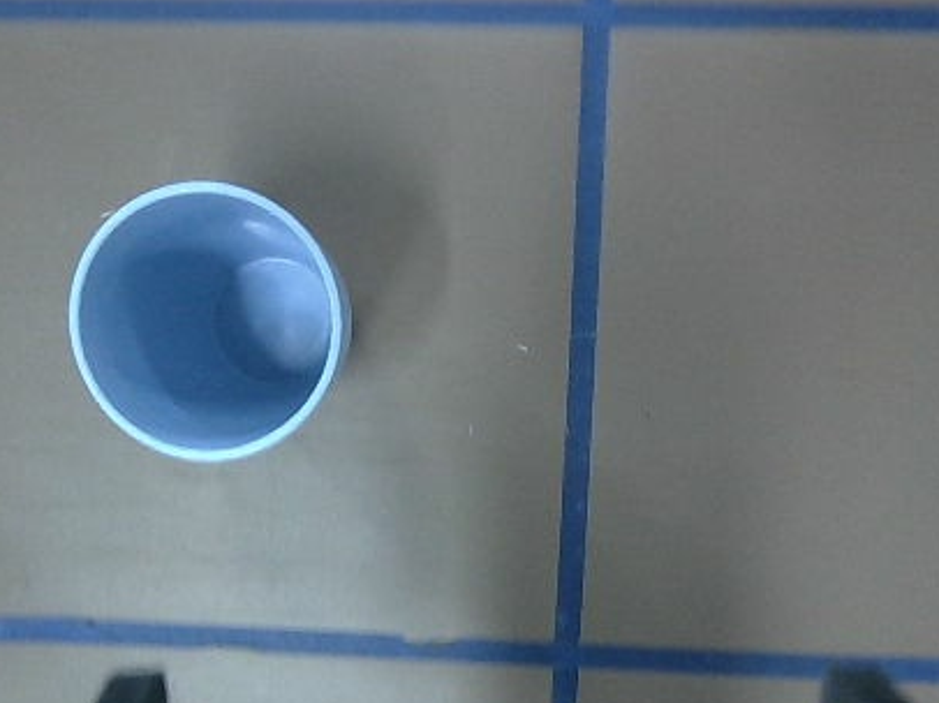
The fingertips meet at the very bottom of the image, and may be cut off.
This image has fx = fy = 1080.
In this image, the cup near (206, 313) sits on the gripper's left.
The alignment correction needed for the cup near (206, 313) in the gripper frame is 9.5 cm to the left and 3.2 cm up.
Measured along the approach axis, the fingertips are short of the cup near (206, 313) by 25.5 cm.
